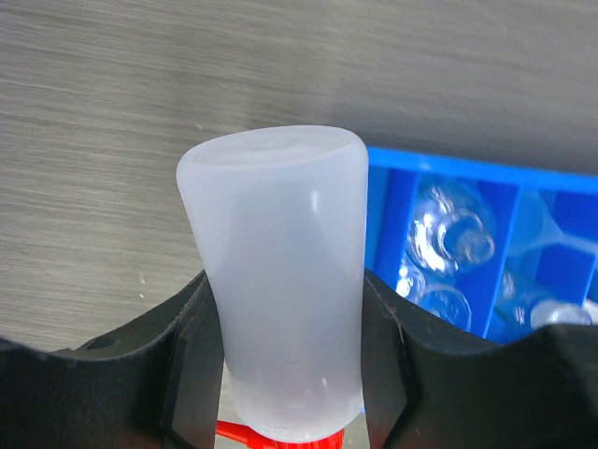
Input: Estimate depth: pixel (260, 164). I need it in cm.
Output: About 9.2 cm
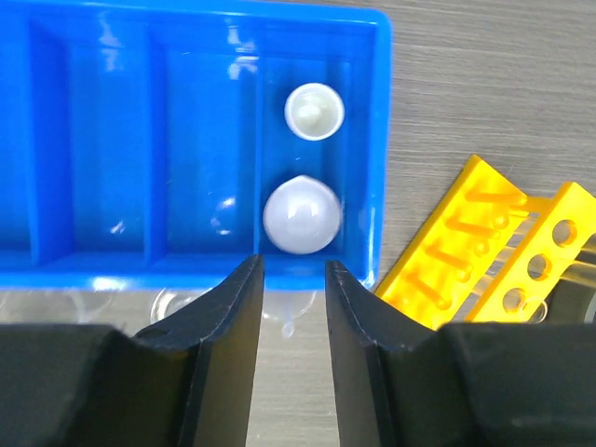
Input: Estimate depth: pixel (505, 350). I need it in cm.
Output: About 3.2 cm
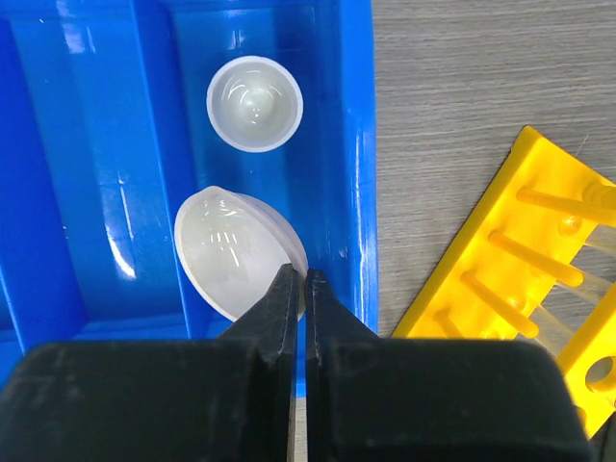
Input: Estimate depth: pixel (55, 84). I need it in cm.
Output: About 20.5 cm
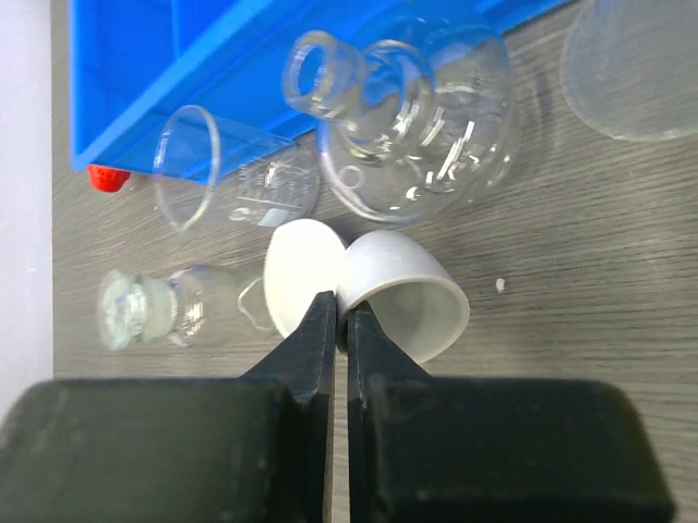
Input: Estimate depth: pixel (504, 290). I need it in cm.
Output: About 17.1 cm
